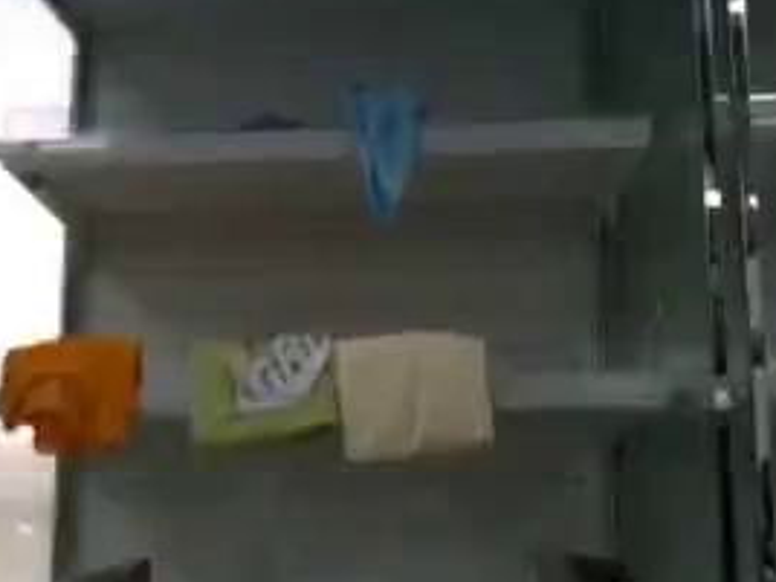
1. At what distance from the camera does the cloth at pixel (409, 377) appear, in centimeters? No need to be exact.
121
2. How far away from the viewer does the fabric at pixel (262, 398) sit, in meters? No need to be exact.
1.22
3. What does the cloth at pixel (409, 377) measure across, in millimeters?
185
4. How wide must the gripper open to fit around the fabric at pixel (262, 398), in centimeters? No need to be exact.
13
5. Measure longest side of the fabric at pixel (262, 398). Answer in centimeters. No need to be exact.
18
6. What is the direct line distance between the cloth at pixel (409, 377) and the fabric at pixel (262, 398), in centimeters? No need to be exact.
19
